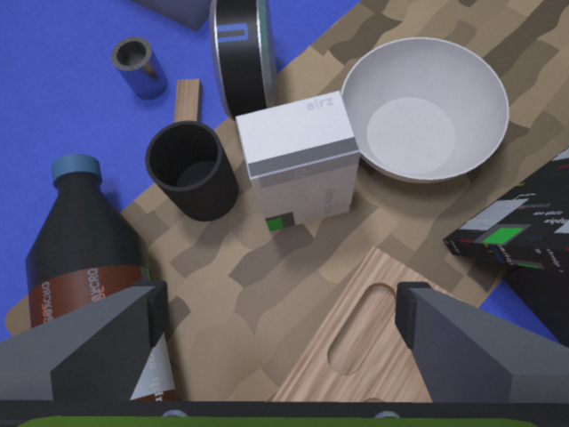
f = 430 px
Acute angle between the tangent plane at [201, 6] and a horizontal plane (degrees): 90
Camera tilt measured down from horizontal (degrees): 70
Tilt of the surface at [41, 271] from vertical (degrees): 69
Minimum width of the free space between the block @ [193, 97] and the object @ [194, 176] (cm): 2.4
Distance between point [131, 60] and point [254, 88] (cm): 12.8
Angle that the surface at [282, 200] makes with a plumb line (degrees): 0
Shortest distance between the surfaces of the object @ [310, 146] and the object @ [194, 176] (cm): 1.4
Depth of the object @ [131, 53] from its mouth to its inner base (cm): 3.3
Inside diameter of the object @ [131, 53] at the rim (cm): 2.2
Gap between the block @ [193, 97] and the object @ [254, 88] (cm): 2.6
